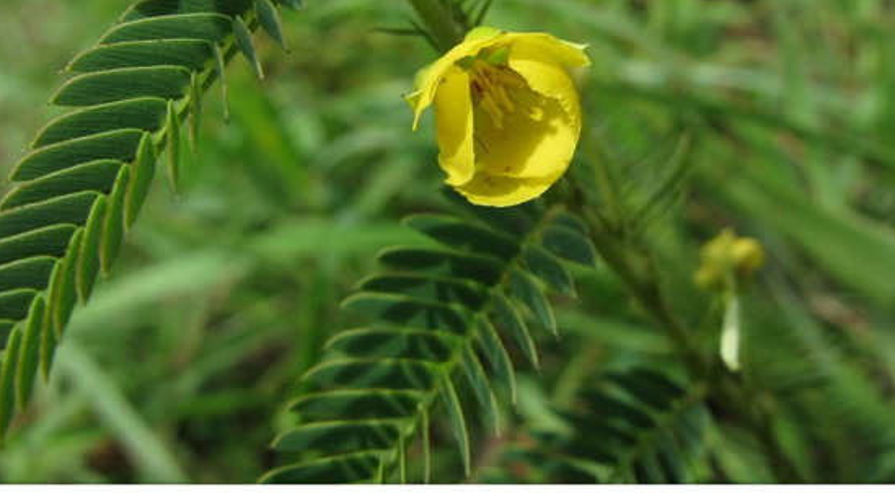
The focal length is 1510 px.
Estimate depth: the yellow flower seen at x=502, y=113. No need to be exact.
=> around 16 cm
Estimate depth: the spot at x=375, y=380. No need to be exact.
=> around 17 cm
Estimate depth: the spot at x=154, y=88. No need to be exact.
=> around 14 cm
Estimate depth: the spot at x=559, y=242. No need to be exact.
=> around 16 cm
Estimate depth: the spot at x=507, y=170. No need to be exact.
=> around 16 cm
Measure the straight-line distance from the yellow flower seen at x=502, y=113 to the spot at x=154, y=88. No need to be exact.
=> around 4 cm
